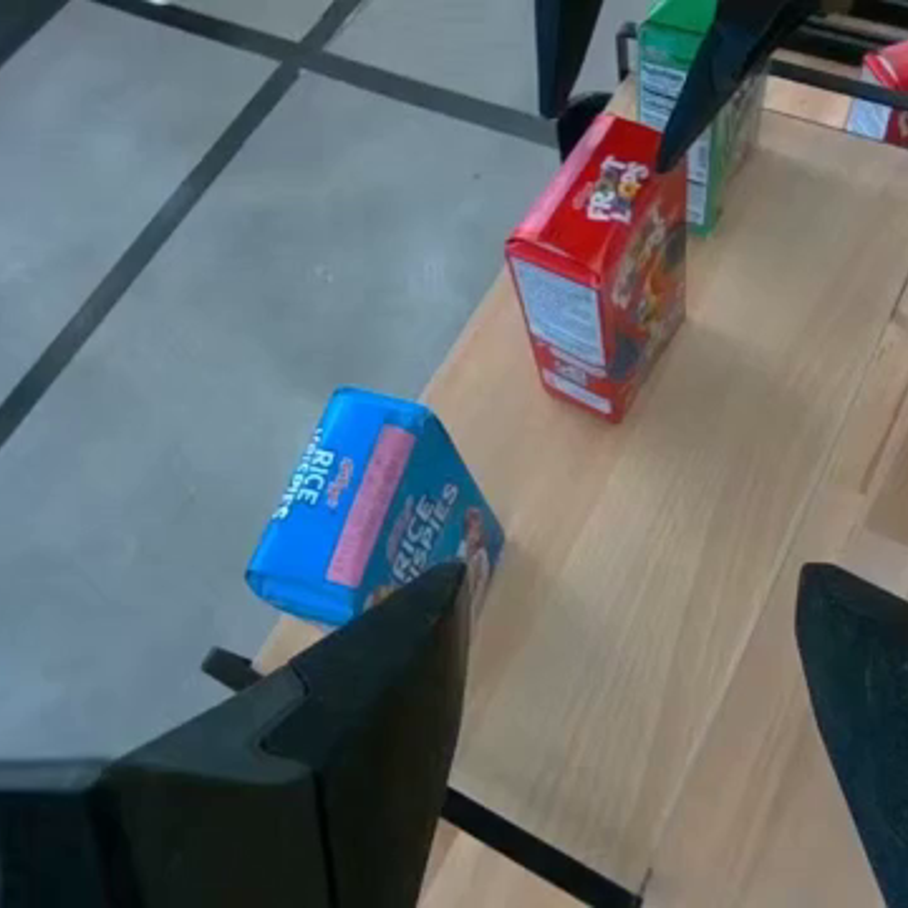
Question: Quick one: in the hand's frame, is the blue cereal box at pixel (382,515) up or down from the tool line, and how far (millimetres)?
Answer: Down 50 mm.

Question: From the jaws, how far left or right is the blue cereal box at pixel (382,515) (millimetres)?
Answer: Left 70 mm.

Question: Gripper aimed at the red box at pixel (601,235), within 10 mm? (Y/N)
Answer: N.

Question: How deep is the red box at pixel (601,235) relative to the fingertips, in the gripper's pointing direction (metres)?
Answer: 0.206 m.

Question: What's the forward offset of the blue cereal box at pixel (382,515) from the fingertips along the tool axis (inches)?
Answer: 5.6 in.

